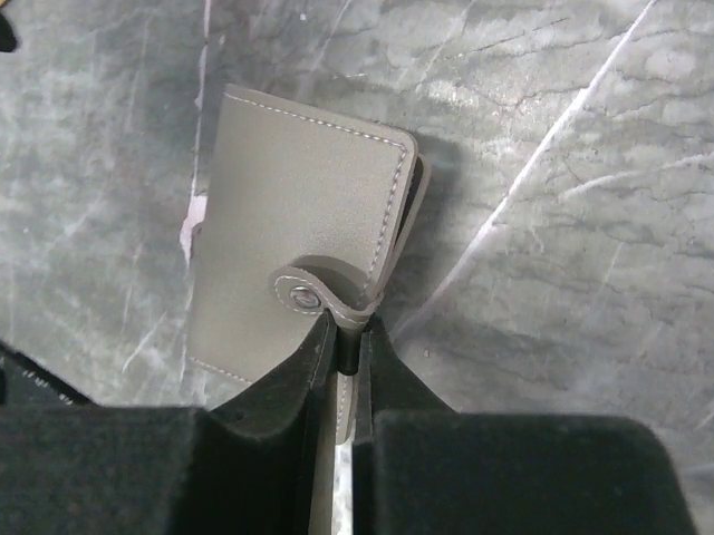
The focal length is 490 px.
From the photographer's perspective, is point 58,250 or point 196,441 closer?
point 196,441

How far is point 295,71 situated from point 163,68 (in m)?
0.07

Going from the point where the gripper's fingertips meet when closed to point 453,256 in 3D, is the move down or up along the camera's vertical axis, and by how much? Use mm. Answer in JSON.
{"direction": "up", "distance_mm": 21}

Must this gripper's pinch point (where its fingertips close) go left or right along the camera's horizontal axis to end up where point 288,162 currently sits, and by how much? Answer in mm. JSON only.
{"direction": "left", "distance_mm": 19}

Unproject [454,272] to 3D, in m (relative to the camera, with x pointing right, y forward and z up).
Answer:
(0.031, 0.151, -0.002)

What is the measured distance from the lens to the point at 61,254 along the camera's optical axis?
257 mm

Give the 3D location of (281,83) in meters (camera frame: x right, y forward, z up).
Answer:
(-0.026, 0.169, 0.064)

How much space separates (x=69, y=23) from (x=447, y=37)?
179mm

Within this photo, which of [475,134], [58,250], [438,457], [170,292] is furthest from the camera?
[58,250]

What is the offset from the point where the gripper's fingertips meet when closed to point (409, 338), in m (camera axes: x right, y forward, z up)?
(0.019, 0.014, -0.006)

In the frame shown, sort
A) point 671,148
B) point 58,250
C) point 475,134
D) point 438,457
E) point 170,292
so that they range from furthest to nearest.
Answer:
point 58,250
point 170,292
point 475,134
point 671,148
point 438,457

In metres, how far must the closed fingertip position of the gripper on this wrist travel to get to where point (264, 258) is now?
0.04

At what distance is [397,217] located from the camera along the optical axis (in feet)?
0.43

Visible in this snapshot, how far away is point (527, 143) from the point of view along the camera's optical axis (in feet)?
0.44

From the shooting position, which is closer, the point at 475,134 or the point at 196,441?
the point at 196,441

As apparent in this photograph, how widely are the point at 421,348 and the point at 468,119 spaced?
0.245ft

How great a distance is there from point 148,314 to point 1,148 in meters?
0.13

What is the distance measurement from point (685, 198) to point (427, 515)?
0.12 m

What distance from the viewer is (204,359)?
18.2 centimetres

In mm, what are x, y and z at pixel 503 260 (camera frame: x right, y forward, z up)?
(44, 143, 2)

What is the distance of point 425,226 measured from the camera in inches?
6.02

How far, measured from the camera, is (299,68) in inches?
6.47

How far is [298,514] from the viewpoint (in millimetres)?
61

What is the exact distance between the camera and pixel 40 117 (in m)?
0.24

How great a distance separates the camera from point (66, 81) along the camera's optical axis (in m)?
0.23

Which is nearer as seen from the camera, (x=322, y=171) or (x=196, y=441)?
(x=196, y=441)

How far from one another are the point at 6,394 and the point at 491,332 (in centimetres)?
32.2
